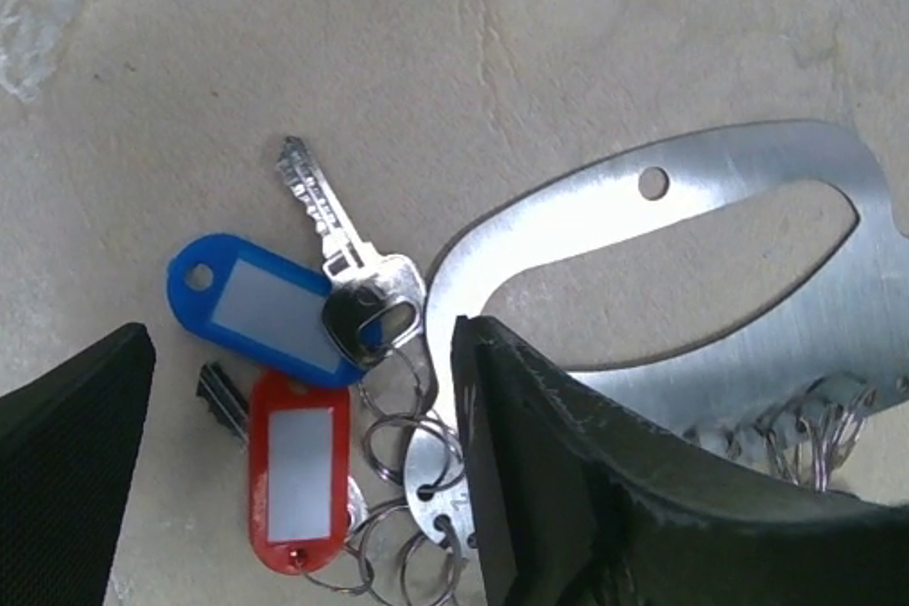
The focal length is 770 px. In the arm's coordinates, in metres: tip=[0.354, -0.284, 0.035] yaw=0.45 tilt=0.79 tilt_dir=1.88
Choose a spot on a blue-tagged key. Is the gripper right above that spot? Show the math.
Blue-tagged key: at (242, 294)
Going straight down, the gripper lands at: (303, 311)
Gap right in the picture ≈ -0.012 m
Gap up in the picture ≈ 0.005 m
Picture right, in the arm's axes = (cos(yaw), sin(yaw)) = (cos(0.45), sin(0.45)) = (0.900, 0.435)
Picture up, in the arm's axes = (-sin(yaw), cos(yaw)) = (-0.435, 0.900)
Move = gap right · picture right + gap up · picture up = -0.012 · (0.900, 0.435) + 0.005 · (-0.435, 0.900) = (-0.013, -0.001) m
New position = tip + move = (0.354, -0.284) + (-0.013, -0.001) = (0.341, -0.285) m
Distance to move = √((-0.013)² + (-0.001)²) = 0.013 m
Lined up (within 0.02 m)? 0.013 < 0.02, so yes
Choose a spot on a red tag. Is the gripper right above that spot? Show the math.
Red tag: at (300, 413)
Going straight down, the gripper lands at: (303, 311)
Gap right in the picture ≈ 0.000 m
Gap up in the picture ≈ -0.023 m
Picture right, in the arm's axes = (cos(yaw), sin(yaw)) = (cos(0.45), sin(0.45)) = (0.900, 0.435)
Picture up, in the arm's axes = (-sin(yaw), cos(yaw)) = (-0.435, 0.900)
Move = gap right · picture right + gap up · picture up = 0.000 · (0.900, 0.435) + (-0.023) · (-0.435, 0.900) = (0.010, -0.021) m
New position = tip + move = (0.354, -0.284) + (0.010, -0.021) = (0.364, -0.305) m
Distance to move = √(0.010² + (-0.021)²) = 0.023 m
Lined up (within 0.02 m)? 0.023 ≥ 0.02, so no
